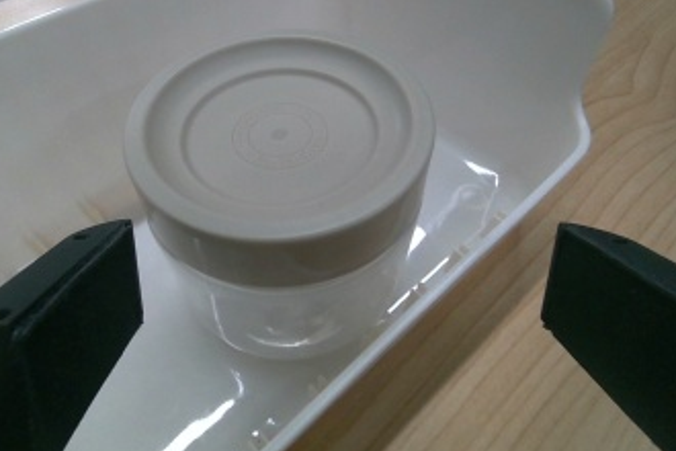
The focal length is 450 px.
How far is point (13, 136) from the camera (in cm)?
15.8
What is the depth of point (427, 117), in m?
0.111
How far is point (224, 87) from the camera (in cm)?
12.8
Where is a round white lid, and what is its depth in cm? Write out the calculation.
Position in the image: (279, 132)
Opposite edges: (135, 181), (433, 128)
Span in the image = sqrt((433 - 135)^2 + (181 - 128)^2) = 303 px
True span ≈ 7.2 cm
Depth = focal length * true span / span in the image = 450 * 7.2 / 303 = 10.7 cm
